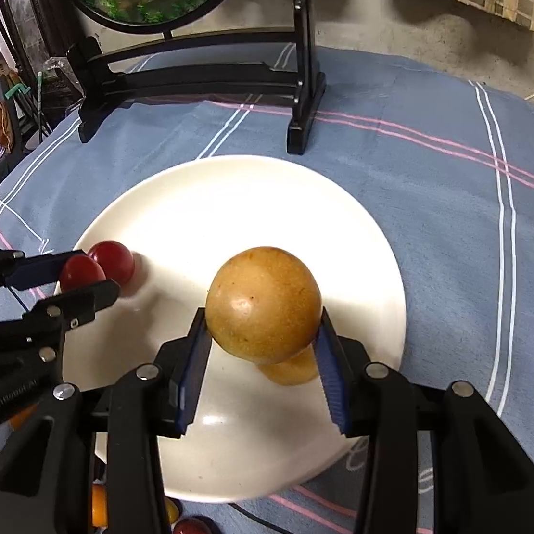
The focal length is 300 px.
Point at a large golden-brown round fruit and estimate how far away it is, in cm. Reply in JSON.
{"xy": [262, 299], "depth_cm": 9.8}
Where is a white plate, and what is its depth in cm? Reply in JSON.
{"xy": [219, 195], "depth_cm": 24.7}
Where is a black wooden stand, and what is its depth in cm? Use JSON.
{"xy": [301, 95], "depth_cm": 27.3}
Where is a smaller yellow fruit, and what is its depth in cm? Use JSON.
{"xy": [292, 368], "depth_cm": 14.9}
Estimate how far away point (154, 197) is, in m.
0.248
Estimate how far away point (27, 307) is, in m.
0.227
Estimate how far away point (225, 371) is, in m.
0.178
